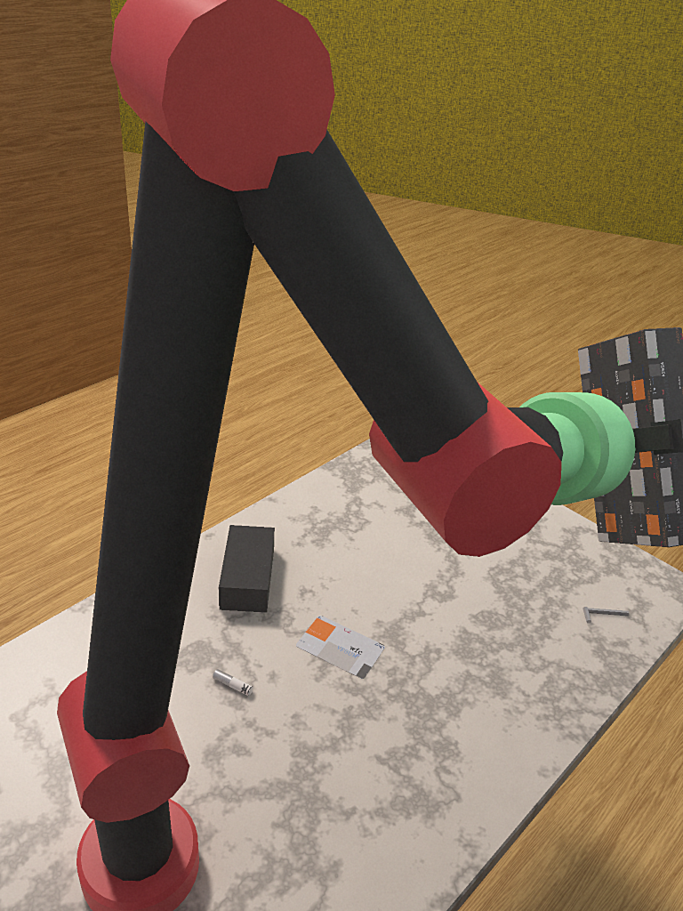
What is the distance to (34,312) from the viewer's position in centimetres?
235.2

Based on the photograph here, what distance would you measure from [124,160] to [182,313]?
4.49 meters

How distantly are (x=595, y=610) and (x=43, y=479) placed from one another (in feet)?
5.52

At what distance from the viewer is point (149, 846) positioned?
2.077ft

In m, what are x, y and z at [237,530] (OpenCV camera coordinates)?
(-0.127, 0.091, 0.993)

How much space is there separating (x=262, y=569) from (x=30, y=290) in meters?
1.69

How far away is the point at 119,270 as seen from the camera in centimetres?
249.9

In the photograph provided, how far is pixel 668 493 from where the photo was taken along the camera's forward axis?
2.065ft

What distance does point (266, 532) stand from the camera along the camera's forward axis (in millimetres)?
995

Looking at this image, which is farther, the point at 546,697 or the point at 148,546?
the point at 546,697

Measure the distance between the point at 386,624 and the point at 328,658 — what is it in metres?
0.09

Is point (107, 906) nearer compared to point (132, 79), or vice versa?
point (132, 79)

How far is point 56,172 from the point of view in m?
2.21

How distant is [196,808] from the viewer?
2.440 ft

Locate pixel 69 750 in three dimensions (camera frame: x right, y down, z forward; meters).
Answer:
(-0.189, 0.205, 0.569)

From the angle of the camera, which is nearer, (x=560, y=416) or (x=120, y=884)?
(x=560, y=416)

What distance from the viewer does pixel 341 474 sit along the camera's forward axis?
1.16 m
